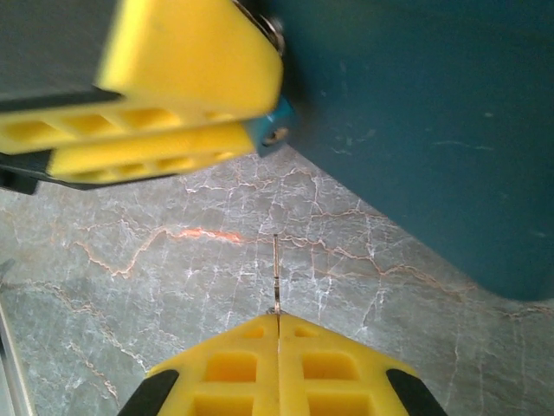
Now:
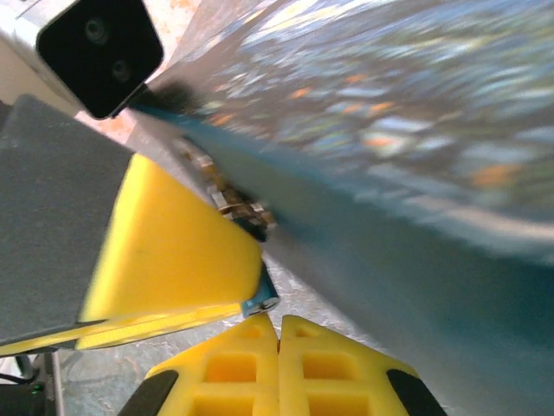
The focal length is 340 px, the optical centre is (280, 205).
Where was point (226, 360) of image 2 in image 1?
moved
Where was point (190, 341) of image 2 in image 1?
[149, 214]
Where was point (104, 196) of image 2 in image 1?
out of view
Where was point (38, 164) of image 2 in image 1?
out of view
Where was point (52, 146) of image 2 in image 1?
out of view
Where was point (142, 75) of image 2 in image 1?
out of view
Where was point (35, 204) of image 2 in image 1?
out of view
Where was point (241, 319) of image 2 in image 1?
[206, 184]
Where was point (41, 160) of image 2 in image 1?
out of view
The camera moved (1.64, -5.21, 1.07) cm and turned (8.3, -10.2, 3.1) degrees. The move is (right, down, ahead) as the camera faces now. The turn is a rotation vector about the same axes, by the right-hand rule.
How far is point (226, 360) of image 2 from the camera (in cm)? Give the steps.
Match in image 1: it moved, so can't triangulate
Estimated depth ≈ 7.2 cm
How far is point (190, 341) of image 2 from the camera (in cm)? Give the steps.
Match in image 1: (149, 214)
Lens distortion: small
Corrected for the turn = (149, 214) rotated by (-8.3, 10.2, -3.1) degrees = (215, 267)
Shift in y = 267 - 341 = -74 px
Pixels from centre = 267 - 205 = 62 px
Depth = (focal length · move down - pixels from centre · move ahead) / shift = (340 · (-5.21) - 62 · 1.07) / (-74) = (-1771.4 - 66.34) / (-74) = -1837.74 / (-74) = 24.8 cm
